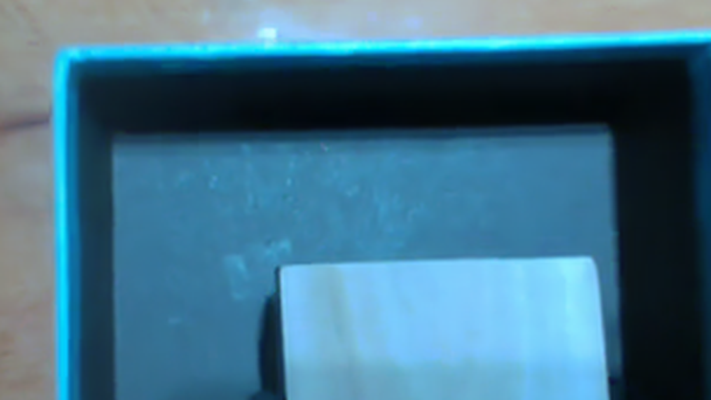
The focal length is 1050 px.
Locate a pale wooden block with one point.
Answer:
(438, 342)

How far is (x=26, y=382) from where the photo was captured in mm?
293

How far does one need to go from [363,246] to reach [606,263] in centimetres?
6.8

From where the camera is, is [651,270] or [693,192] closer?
[693,192]

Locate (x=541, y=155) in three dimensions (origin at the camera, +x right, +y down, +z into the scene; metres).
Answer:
(0.052, -0.013, 0.304)

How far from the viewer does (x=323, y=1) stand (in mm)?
307

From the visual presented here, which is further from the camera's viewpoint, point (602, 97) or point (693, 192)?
point (602, 97)

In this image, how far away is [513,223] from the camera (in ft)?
0.994

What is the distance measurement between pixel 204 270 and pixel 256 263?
0.015 m

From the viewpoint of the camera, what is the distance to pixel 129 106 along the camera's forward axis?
0.867 ft

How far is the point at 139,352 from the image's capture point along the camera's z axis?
29.0cm

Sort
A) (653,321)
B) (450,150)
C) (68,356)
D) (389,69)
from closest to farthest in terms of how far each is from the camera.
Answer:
(68,356) < (389,69) < (653,321) < (450,150)

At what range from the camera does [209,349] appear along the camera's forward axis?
292 mm

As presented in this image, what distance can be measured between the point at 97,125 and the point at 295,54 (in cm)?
6.5

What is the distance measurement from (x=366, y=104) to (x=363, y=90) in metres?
0.016

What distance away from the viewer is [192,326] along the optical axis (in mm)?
292

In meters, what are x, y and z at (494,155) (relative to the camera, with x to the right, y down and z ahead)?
(0.039, -0.013, 0.303)

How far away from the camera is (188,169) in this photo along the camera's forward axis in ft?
0.963
